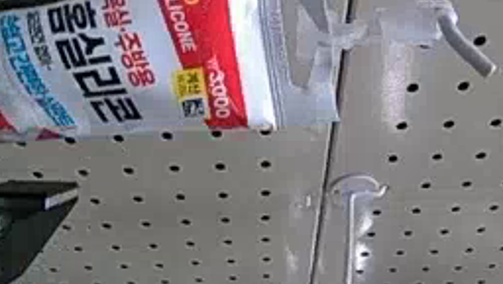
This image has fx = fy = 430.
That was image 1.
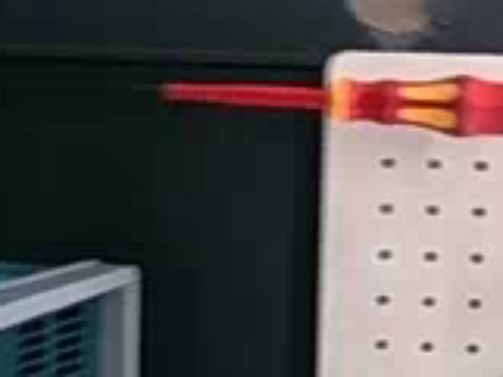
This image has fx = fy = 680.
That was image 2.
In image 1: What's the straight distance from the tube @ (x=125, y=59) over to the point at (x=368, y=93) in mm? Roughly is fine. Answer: Approx. 166 millimetres.
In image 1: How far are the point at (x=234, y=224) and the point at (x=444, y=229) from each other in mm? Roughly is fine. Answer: Approx. 166 millimetres.
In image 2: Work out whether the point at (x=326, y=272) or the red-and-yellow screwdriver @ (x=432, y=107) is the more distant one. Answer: The point at (x=326, y=272).
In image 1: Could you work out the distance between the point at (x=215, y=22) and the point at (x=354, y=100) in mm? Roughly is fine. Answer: Approx. 159 millimetres.
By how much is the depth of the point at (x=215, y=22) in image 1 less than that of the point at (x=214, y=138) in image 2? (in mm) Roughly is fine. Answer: 381 millimetres.
